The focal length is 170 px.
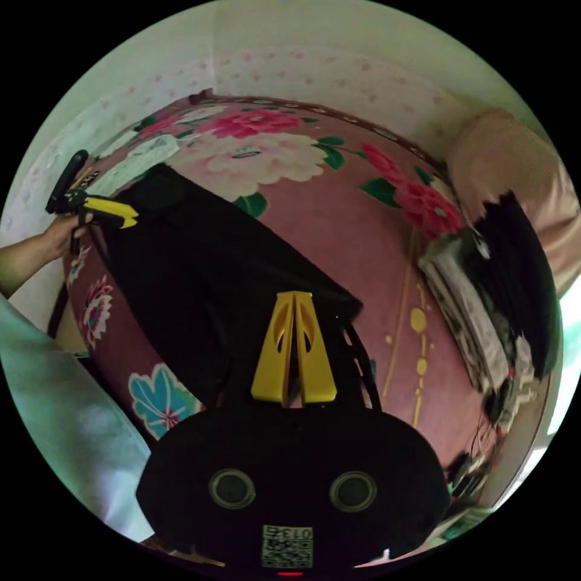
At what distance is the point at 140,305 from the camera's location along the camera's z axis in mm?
266

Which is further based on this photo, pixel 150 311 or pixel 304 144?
pixel 304 144

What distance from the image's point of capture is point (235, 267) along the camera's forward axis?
0.31 metres

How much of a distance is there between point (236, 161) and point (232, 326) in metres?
0.55

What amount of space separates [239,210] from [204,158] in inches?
15.00

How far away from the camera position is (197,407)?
231 millimetres

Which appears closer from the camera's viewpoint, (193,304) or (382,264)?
(193,304)

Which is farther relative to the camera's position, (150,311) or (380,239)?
(380,239)

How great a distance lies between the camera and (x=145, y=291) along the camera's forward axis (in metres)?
0.28

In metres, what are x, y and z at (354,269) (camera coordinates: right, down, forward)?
(0.137, -0.054, 0.353)

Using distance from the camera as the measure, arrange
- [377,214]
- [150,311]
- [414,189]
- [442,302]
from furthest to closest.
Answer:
[414,189], [377,214], [442,302], [150,311]

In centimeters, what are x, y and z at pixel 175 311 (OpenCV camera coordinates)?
(-21.7, 3.1, 27.1)

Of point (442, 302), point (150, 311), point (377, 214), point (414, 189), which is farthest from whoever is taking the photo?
point (414, 189)

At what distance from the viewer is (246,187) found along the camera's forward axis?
41.0cm

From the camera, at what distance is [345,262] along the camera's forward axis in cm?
35.6

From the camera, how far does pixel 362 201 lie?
1.456 ft

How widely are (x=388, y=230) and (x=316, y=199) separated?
0.22 metres

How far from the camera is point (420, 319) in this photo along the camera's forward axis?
1.075ft

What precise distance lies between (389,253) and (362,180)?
31.2 cm

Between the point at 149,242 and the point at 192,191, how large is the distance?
195 mm

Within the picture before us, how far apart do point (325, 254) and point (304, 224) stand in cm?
9.2

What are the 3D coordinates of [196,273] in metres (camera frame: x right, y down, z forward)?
(-0.184, -0.040, 0.298)

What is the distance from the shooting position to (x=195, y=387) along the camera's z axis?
23.5 cm
